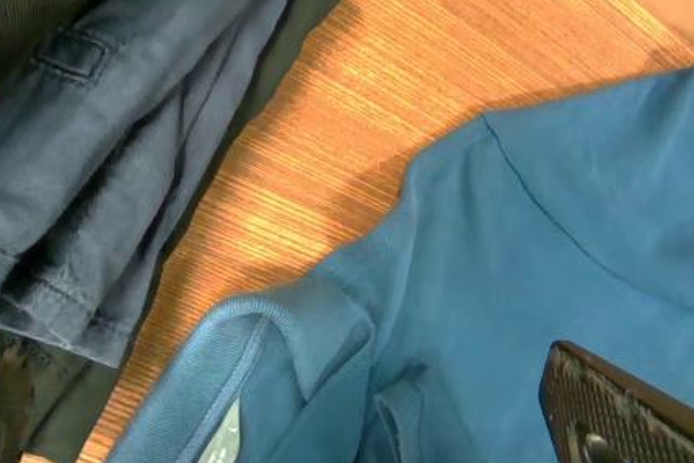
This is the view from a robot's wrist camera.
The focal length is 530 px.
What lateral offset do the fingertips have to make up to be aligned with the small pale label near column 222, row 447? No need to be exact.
30mm left
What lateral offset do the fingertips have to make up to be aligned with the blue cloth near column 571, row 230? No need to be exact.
167mm right
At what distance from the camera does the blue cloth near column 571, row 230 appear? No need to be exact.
313mm
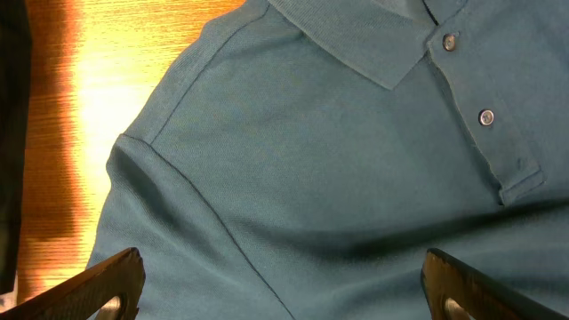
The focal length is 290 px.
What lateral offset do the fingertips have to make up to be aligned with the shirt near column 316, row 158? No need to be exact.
23mm right
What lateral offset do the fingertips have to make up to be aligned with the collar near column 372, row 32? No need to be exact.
57mm right
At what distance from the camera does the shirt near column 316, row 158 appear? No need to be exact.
202mm
